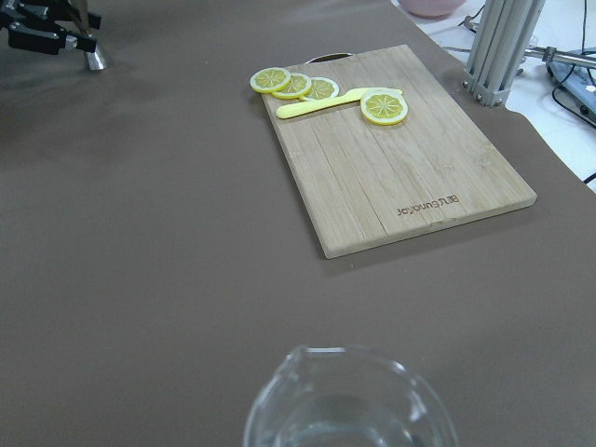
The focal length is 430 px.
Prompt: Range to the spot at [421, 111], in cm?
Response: Approximately 55.8 cm.

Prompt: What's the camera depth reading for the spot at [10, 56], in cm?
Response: 69.9 cm.

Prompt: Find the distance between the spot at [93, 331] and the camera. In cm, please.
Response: Roughly 39.5 cm.

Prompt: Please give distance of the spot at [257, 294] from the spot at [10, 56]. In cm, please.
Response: It comes to 61.9 cm.

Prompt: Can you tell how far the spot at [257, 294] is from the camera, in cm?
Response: Maybe 41.5 cm.

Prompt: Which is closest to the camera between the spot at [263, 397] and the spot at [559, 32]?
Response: That would be the spot at [263, 397].

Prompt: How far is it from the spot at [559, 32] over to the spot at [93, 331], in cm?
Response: approx 103.9 cm

